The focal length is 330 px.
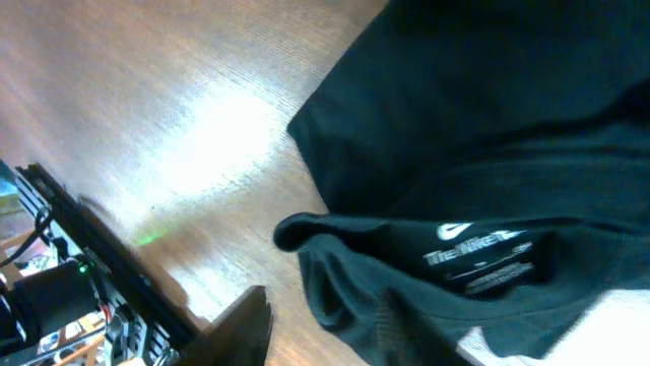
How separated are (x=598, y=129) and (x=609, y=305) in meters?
0.077

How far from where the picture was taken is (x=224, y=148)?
241mm

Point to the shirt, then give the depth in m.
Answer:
(489, 122), 0.143 m

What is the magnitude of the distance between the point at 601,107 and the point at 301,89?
0.140 meters

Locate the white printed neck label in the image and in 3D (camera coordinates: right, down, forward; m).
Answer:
(477, 248), at (0.073, 0.031, 0.153)

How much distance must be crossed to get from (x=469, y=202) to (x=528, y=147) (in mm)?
33

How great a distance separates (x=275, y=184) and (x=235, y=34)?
0.100 metres

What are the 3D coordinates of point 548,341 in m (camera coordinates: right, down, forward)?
(0.109, 0.076, 0.157)

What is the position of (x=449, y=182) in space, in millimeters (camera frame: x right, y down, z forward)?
(59, 0, 153)

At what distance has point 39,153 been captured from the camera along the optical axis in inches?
16.79

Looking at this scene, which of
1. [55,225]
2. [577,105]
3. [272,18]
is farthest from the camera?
[55,225]

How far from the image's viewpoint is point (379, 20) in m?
0.159

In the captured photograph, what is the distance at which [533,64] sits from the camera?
131 millimetres

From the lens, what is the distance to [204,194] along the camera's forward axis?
26.6 cm

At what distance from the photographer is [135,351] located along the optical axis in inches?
13.83

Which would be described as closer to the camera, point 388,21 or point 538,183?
point 538,183

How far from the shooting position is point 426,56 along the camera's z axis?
15.1 centimetres

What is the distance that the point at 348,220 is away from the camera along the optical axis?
176 mm

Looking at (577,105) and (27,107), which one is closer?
(577,105)
